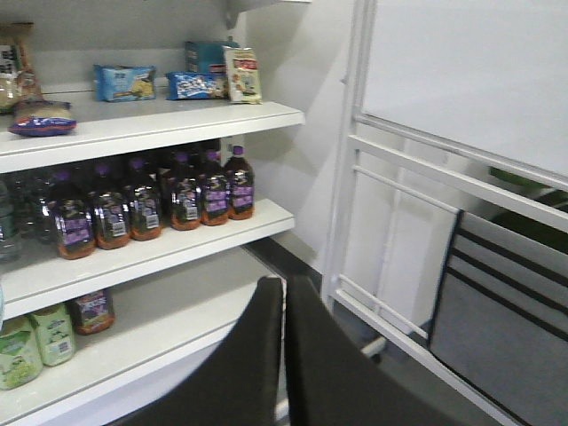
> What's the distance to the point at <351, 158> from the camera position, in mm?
866 mm
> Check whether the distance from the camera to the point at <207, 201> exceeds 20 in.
yep
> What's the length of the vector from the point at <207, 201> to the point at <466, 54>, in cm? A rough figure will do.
70 cm
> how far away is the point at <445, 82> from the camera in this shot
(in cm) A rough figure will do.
67 cm
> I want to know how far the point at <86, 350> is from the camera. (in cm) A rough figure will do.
108 cm
